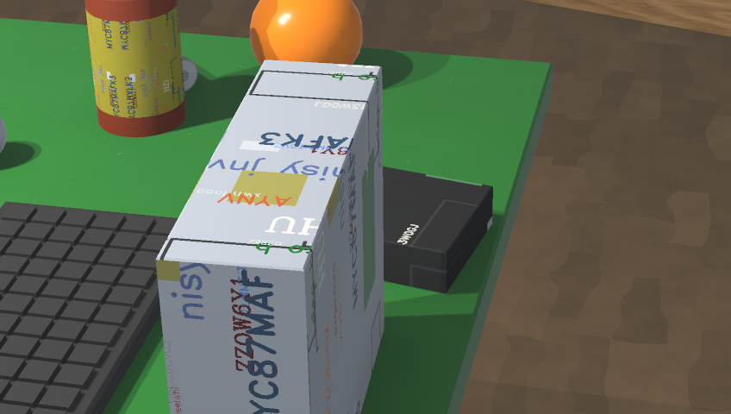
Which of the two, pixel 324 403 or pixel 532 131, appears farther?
pixel 532 131

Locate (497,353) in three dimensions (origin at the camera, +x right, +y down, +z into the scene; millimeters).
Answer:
(201, 222, 2305)

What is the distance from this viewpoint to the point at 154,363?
81.3 centimetres

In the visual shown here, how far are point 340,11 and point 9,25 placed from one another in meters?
0.306

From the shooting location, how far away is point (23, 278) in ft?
2.812

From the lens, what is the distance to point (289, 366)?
0.617 meters

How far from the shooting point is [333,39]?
1.069m

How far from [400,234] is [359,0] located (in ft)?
8.935

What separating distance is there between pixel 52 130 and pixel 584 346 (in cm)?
140.2

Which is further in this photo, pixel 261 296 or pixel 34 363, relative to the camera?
pixel 34 363

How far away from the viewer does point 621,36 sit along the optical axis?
3.345 meters

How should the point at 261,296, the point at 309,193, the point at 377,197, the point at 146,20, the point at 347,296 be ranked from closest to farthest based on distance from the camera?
the point at 261,296
the point at 309,193
the point at 347,296
the point at 377,197
the point at 146,20

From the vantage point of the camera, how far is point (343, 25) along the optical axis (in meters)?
1.074

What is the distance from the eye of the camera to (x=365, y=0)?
354.9 centimetres

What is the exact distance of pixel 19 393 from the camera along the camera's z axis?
0.762m

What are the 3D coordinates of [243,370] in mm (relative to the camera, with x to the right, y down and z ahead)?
(-50, 67, 622)

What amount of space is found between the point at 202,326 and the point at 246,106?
14.3 cm
